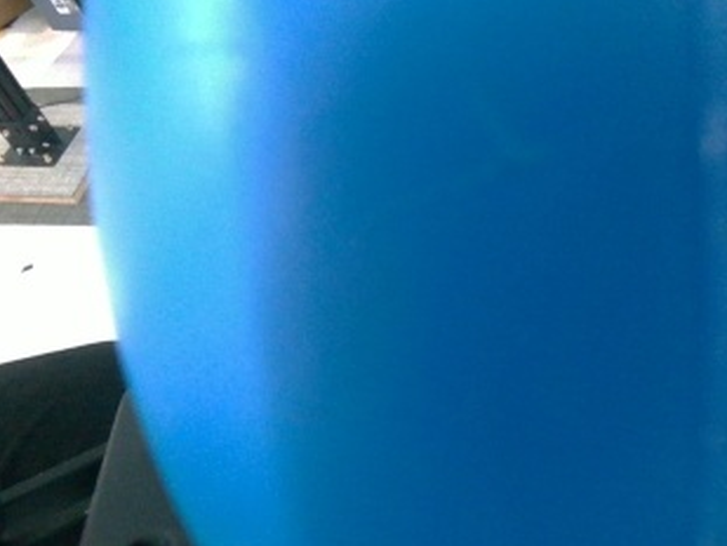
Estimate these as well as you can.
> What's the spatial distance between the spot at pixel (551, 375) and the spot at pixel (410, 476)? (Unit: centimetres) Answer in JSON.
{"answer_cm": 1.8}
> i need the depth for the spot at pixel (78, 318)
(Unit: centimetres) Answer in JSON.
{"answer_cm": 117.0}
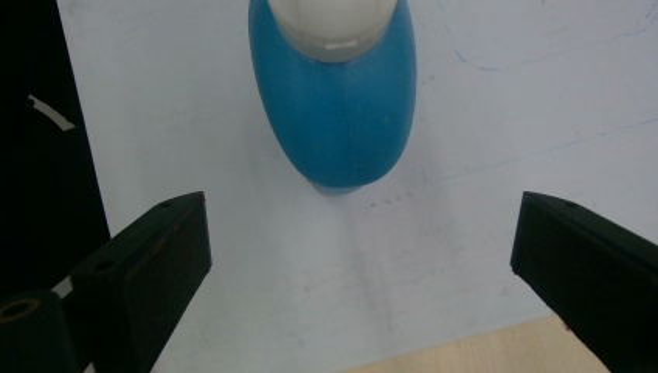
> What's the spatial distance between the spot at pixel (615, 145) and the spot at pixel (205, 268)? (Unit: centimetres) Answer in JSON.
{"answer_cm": 31.8}
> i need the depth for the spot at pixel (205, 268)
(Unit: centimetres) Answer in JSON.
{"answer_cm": 9.3}
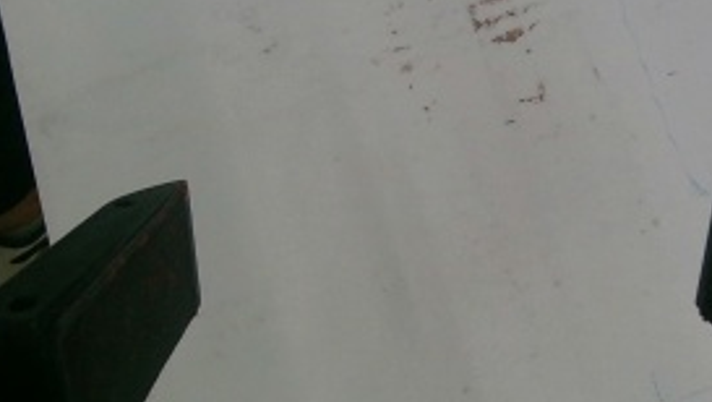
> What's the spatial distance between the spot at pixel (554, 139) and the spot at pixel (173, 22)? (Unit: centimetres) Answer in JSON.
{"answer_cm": 19.7}
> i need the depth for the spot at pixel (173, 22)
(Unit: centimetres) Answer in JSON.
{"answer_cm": 28.3}
